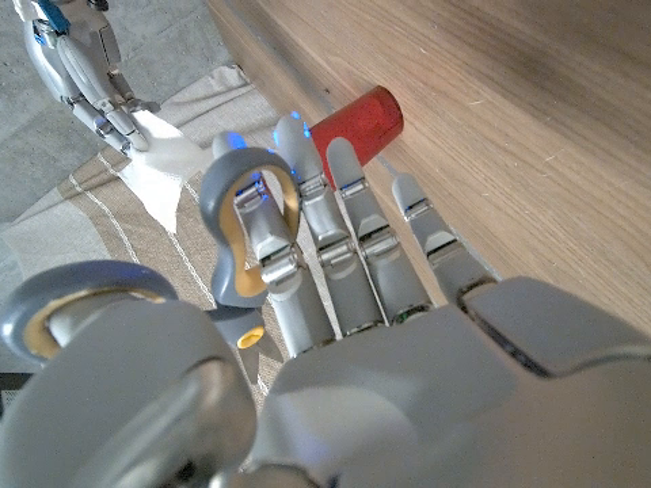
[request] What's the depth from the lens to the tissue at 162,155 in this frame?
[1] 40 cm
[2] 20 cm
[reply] 1
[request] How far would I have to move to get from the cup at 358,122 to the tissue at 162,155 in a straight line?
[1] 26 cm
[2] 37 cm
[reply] 1
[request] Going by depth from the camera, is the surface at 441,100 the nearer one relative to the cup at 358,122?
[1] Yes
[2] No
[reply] 1
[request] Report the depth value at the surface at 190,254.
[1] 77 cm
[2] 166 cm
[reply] 1
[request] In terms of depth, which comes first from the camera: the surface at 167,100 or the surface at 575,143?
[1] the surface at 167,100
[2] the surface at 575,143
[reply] 2
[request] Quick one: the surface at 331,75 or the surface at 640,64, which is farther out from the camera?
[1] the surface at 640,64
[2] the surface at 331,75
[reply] 2
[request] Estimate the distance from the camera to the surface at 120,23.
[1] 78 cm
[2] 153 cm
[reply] 1
